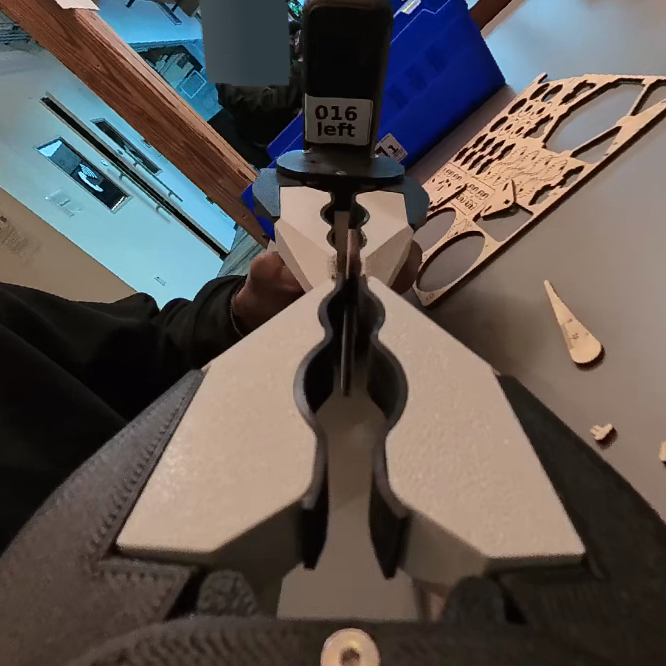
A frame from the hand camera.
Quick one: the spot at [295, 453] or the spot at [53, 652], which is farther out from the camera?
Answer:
the spot at [295, 453]
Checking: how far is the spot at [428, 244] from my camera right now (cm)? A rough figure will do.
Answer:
36 centimeters
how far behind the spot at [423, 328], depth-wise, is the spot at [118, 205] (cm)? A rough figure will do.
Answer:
472 centimeters
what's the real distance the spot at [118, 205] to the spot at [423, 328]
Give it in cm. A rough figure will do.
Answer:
530 centimeters
